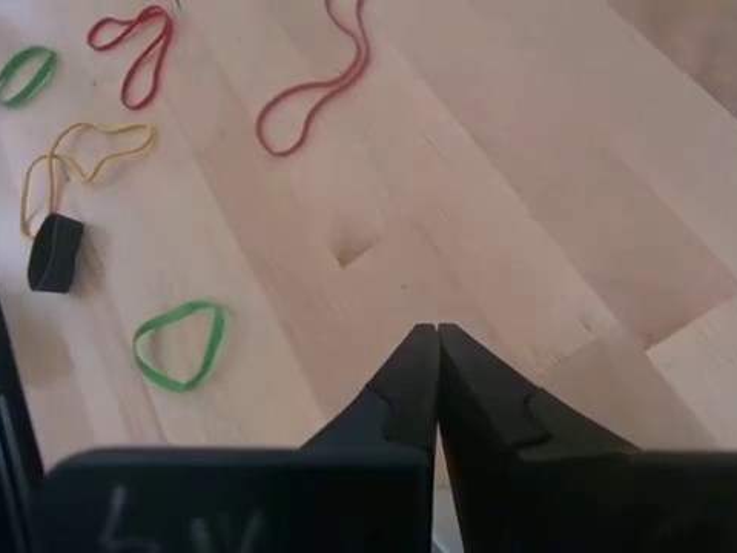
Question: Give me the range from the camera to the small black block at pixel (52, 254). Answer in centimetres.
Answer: 32.4cm

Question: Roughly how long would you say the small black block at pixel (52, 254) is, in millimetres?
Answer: 50mm

